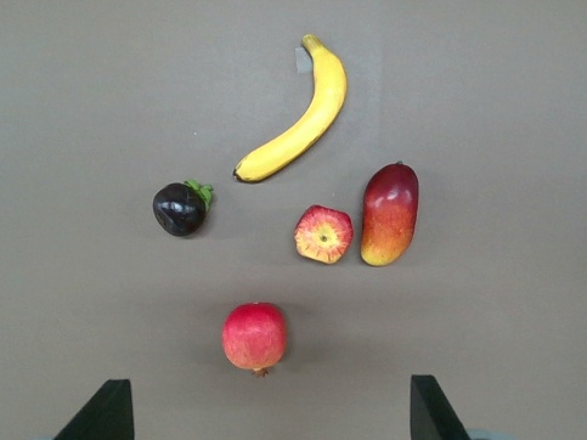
Measured from the camera, the point at (x=154, y=88) is 57 centimeters away.
The camera sees the point at (x=340, y=417) at a depth of 61 centimeters.
The estimated depth of the point at (x=469, y=151) from the camera is 57 centimeters.
The point at (x=326, y=342) has a depth from the camera of 60 centimeters.
The camera is separated from the point at (x=558, y=265) by 58 centimeters.
The actual distance between the point at (x=154, y=88) and the point at (x=11, y=66) is close to 18 centimeters.
